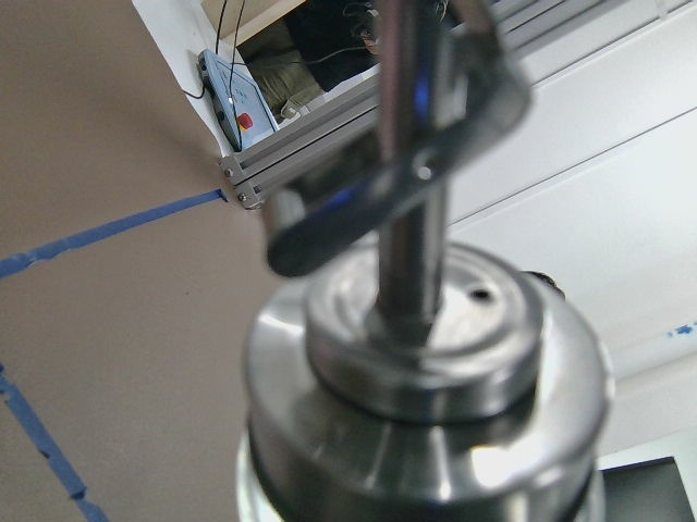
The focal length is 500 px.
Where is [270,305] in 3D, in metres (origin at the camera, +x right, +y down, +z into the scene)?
(-0.023, 0.013, 0.143)

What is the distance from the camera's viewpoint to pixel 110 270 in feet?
1.187

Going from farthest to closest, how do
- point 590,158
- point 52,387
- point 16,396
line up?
point 590,158, point 52,387, point 16,396

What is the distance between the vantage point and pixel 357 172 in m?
0.115

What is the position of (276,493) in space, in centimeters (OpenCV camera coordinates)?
(-1.7, 5.5, 11.9)

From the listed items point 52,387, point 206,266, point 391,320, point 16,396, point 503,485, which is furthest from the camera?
point 206,266

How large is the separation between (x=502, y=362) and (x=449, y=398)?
0.58 inches

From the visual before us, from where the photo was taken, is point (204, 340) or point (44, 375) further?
point (204, 340)

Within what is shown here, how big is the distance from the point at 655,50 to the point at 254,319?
2.332 meters

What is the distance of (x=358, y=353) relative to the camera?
11.5 cm

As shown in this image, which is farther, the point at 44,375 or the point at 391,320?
the point at 44,375

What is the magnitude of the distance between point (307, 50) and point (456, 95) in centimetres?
151.3

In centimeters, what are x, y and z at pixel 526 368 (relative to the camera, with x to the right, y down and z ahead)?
(4.0, 2.5, 11.5)

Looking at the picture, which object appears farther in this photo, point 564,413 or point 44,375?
point 44,375

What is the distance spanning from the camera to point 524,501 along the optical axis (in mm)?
104

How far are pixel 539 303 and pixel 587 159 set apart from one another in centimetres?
245.5

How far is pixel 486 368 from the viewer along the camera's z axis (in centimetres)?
11.1

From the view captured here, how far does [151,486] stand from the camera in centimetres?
31.2

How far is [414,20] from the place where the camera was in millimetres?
97

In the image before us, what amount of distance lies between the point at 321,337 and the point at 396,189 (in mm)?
40

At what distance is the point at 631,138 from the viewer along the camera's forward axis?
2.250 meters

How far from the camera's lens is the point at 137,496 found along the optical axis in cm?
30.0

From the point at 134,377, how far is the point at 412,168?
298 millimetres
